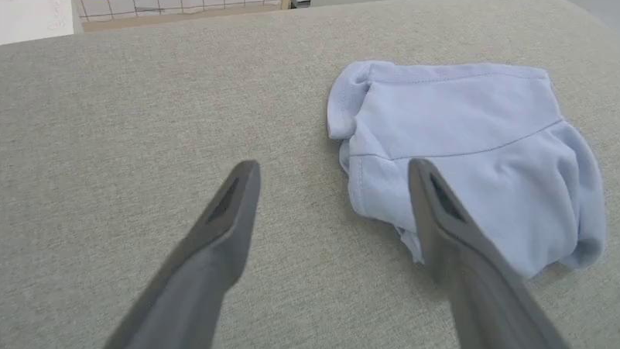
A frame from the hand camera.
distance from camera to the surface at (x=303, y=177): 273 mm
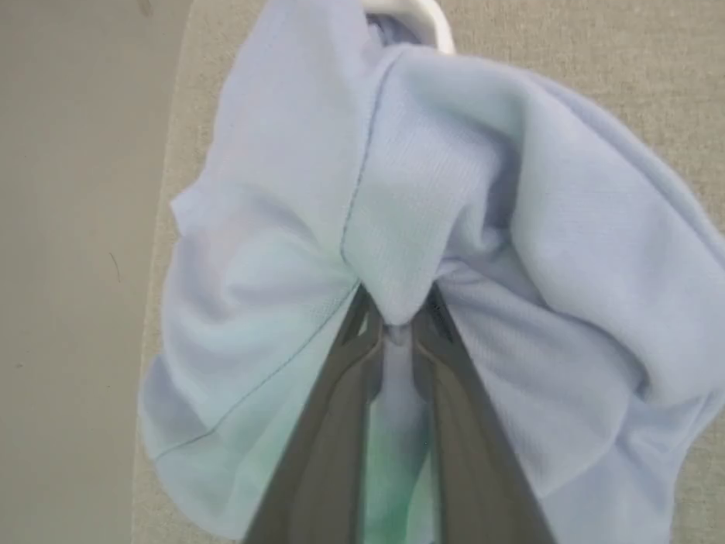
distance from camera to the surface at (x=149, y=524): 186 mm
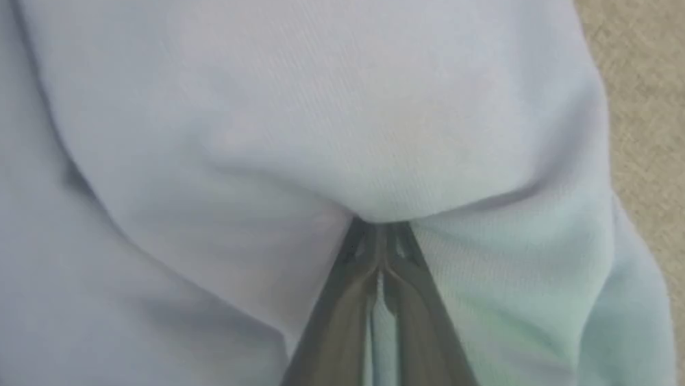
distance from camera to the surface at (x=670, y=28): 94 mm
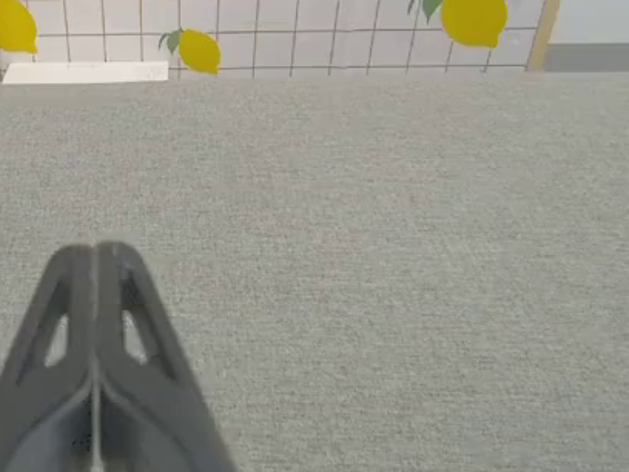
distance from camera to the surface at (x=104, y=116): 432 mm
